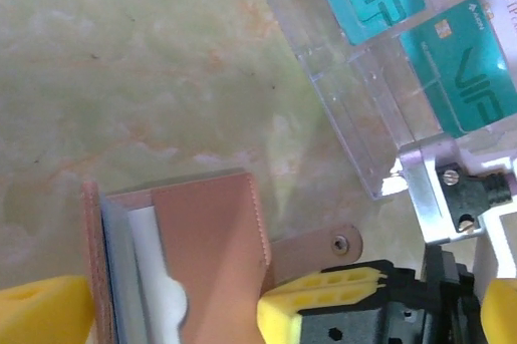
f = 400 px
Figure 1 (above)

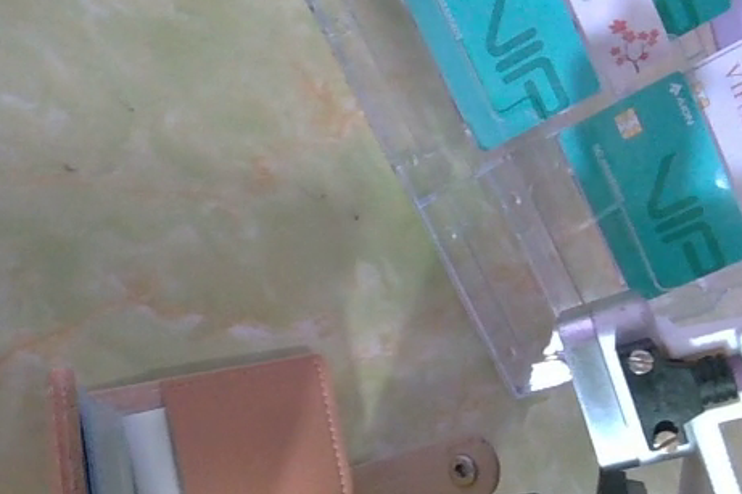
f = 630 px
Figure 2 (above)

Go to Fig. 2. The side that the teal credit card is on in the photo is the right.
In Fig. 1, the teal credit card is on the right.
